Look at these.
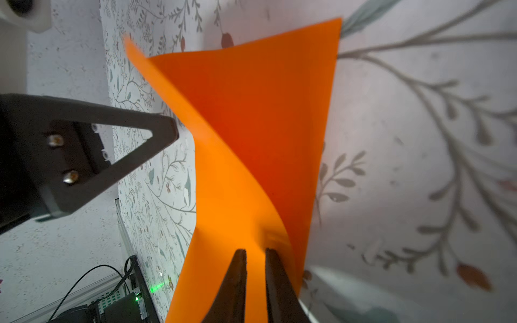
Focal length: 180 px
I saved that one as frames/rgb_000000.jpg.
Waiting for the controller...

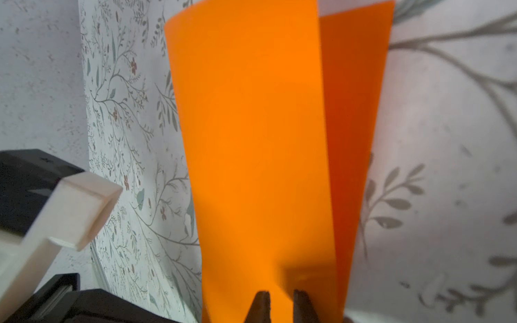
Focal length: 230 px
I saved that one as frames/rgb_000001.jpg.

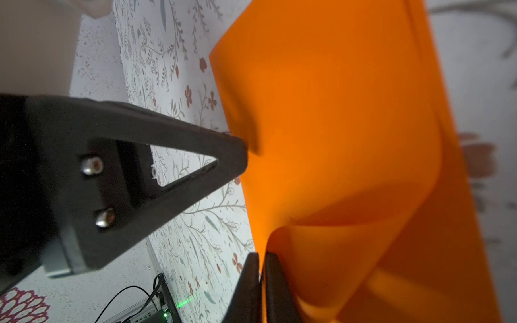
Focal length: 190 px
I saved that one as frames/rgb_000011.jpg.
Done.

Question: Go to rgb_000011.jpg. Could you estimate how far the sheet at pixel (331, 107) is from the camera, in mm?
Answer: 67 mm from the camera.

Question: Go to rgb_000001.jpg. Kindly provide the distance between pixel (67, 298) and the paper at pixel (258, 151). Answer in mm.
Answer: About 143 mm, straight-line.

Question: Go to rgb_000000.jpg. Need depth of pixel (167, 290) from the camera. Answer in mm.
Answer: It's 258 mm away.

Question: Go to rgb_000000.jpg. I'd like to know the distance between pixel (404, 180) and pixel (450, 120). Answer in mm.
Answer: ~18 mm

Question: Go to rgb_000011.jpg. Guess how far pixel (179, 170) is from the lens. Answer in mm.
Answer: About 227 mm.

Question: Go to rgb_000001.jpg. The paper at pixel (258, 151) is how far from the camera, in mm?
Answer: I'd say 99 mm.

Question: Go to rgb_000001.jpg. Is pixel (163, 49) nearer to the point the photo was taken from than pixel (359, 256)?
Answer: no

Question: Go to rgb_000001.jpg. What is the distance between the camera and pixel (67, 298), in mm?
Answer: It's roughly 144 mm from the lens.

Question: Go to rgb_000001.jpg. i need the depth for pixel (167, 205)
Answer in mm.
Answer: 197 mm.

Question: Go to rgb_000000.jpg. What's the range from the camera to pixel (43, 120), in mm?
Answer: Close to 96 mm.

